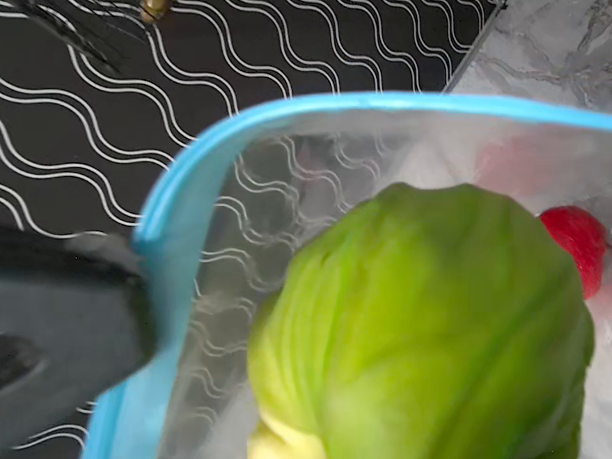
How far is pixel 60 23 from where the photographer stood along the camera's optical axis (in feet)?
1.313

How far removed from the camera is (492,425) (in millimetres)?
69

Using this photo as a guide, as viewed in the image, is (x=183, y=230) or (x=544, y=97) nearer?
(x=183, y=230)

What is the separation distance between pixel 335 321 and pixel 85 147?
0.410m

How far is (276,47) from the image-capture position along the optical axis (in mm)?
476

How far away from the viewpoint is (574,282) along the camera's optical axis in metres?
0.079

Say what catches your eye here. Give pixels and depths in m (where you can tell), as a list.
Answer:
- green cabbage (423, 319): 0.074 m
- red fruit (578, 241)

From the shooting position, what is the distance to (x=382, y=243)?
0.272ft

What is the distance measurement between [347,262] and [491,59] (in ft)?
1.551

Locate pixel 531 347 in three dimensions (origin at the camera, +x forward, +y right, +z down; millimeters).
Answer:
(72, 37, 18)

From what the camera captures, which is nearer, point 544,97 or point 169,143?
point 544,97

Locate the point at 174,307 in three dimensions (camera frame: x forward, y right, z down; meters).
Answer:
(0.095, -0.022, 0.013)

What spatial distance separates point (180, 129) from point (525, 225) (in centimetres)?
42.1

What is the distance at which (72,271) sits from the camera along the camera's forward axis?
0.288 feet

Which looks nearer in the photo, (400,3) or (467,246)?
(467,246)

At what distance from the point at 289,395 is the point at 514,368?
0.038 m

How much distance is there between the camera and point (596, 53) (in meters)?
0.377

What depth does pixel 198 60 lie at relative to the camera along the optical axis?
0.451 metres
